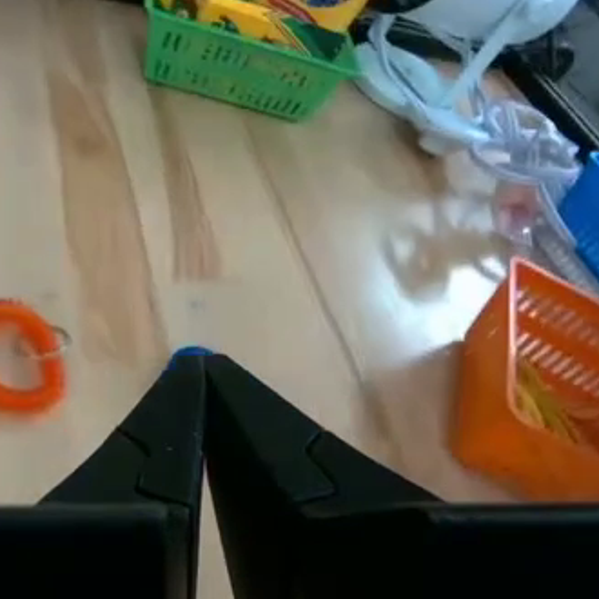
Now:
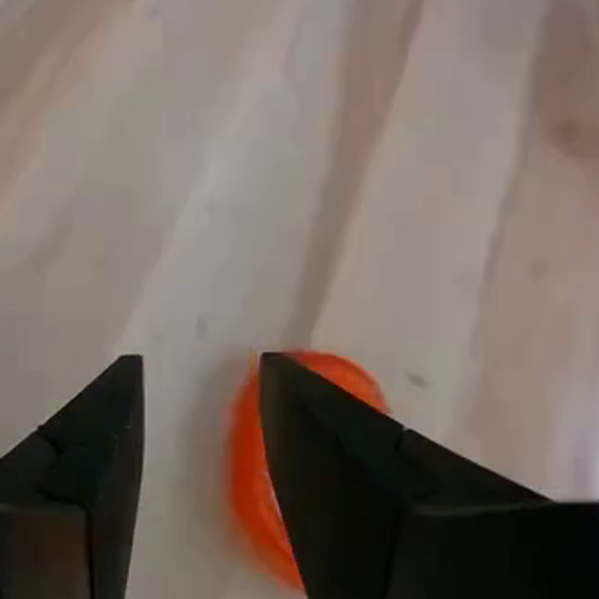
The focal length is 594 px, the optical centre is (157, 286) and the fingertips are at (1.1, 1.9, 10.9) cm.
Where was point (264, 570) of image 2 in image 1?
[5, 418]
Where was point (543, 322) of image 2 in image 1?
[106, 241]
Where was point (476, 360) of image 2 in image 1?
[78, 270]
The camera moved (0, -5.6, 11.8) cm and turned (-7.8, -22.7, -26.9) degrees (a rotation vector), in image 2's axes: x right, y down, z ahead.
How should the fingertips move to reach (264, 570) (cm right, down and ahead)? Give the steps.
Match in image 1: (5, 418)
Lens distortion: small
Corrected for the turn = (5, 418) rotated by (7.8, 22.7, 26.9) degrees = (214, 309)
Shift in y = 309 - 570 = -261 px
Pixels from centre = 309 - 286 = 23 px
Depth = (focal length · move down - pixels from centre · move ahead) / shift = (594 · (-5.6) - 23 · 11.8) / (-261) = (-3326.4 - 271.4) / (-261) = -3597.8 / (-261) = 13.8 cm
Right of the camera = (x - centre x) · depth / focal length = (264 - 157) · 13.8 / 594 = 2.5 cm
Down from the camera = (y - centre y) · depth / focal length = (570 - 286) · 13.8 / 594 = 6.6 cm
From the fingertips = (right, down, depth) - fingertips = (2.5, 6.6, 13.8) - (1.1, 1.9, 10.9) = (1.4, 4.7, 2.9) cm
Is that point where the fingertips would close? no
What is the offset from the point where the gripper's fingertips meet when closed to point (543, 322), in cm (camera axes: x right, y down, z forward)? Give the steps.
Match in image 1: (106, 241)
Lens distortion: small
Corrected for the turn = (106, 241) rotated by (7.8, 22.7, 26.9) degrees = (389, 194)
Shift in x = 389 - 543 = -154 px
Pixels from centre = 389 - 157 = 232 px
Depth = (focal length · move right - pixels from centre · move ahead) / shift = (594 · 0 - 232 · 11.8) / (-154) = (0 - 2737.6) / (-154) = -2737.6 / (-154) = 17.8 cm
Right of the camera = (x - centre x) · depth / focal length = (543 - 157) · 17.8 / 594 = 11.6 cm
Down from the camera = (y - centre y) · depth / focal length = (322 - 286) · 17.8 / 594 = 1.1 cm
From the fingertips = (right, down, depth) - fingertips = (11.6, 1.1, 17.8) - (1.1, 1.9, 10.9) = (10.5, -0.8, 6.9) cm
Is that point where the fingertips would close? no
